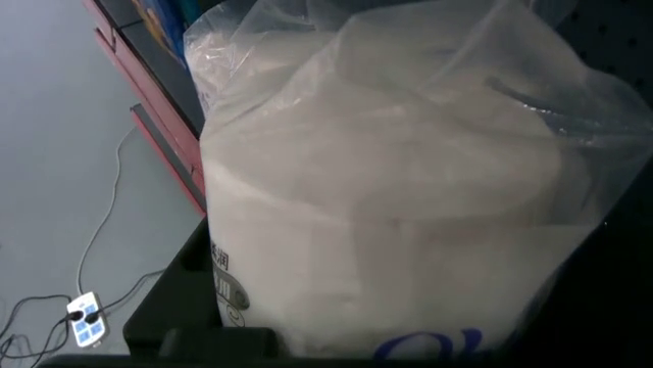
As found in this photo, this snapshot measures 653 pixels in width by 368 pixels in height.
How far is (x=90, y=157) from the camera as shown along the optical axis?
1596 millimetres

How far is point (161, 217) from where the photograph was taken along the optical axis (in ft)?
4.524

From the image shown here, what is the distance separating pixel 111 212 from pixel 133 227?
0.486 feet

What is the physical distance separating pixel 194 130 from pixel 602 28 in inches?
18.46

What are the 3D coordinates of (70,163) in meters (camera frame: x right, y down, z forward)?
(-1.202, -0.108, 1.591)

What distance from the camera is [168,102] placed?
51.6 centimetres

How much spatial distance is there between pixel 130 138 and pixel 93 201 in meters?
0.354

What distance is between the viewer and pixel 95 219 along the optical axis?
1414mm

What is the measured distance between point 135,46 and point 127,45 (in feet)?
0.073

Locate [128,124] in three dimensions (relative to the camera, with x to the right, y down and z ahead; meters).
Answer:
(-0.987, -0.311, 1.692)

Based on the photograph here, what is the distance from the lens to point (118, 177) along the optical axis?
151.5cm

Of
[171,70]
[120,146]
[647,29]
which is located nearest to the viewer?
[647,29]

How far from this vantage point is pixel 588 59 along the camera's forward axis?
0.293 meters

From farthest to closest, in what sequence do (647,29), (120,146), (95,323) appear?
(120,146)
(95,323)
(647,29)

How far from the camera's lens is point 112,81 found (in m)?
1.881

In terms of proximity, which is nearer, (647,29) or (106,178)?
(647,29)

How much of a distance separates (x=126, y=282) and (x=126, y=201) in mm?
359

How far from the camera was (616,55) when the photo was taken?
0.275m

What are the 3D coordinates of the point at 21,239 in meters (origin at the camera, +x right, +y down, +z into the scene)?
(-1.266, 0.227, 1.408)

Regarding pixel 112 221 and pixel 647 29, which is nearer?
pixel 647 29

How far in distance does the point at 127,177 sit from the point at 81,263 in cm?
39.7

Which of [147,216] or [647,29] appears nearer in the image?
[647,29]

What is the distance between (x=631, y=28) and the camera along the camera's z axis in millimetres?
261
